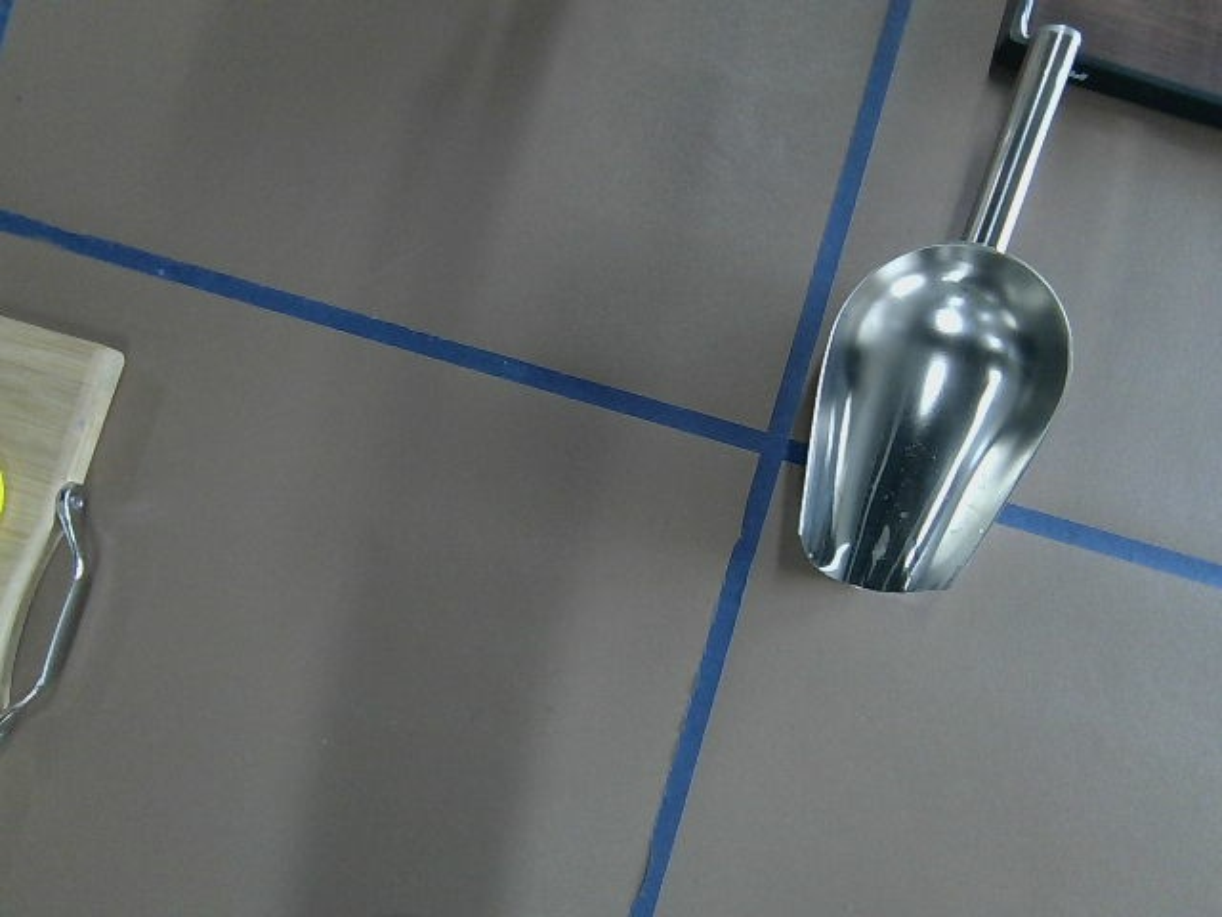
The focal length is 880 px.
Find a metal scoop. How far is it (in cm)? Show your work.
Position in the image: (944, 377)
Edge pixels: (881, 268), (1071, 362)
Apparent size = √((1071 - 881)² + (362 - 268)²) = 212 px
True size ≈ 8.4 cm
Depth = focal length × true size / apparent size = 880 × 8.4 / 212 = 34.9 cm
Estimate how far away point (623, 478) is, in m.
0.39
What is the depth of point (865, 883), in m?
0.38
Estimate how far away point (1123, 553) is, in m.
0.39
